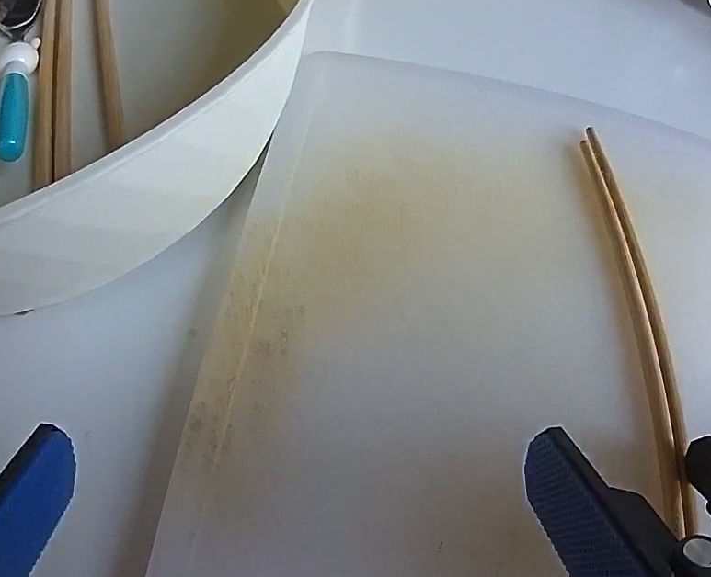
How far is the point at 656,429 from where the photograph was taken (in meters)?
0.178

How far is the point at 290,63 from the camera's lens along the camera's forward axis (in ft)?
0.598

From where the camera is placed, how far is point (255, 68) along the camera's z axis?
15.4 cm

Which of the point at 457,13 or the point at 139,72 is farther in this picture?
the point at 457,13

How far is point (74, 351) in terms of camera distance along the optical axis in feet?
0.610

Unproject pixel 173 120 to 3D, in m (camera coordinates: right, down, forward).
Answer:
(-0.049, -0.045, 0.142)

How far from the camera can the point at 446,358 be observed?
0.615ft

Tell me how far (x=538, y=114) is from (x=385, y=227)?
105mm

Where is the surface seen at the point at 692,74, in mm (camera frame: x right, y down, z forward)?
(223, -135, 301)

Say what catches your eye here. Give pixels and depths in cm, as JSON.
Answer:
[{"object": "blue handle", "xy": [14, 81], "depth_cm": 19.7}]

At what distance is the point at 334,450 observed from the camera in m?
0.171

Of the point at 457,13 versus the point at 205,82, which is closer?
the point at 205,82

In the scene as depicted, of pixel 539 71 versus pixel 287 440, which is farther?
pixel 539 71

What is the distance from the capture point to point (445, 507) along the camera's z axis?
164 mm

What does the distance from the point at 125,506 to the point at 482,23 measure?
29.9 cm

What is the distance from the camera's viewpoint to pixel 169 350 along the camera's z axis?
7.45 inches

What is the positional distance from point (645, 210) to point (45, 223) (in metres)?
0.233

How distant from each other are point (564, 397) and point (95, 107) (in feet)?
0.719
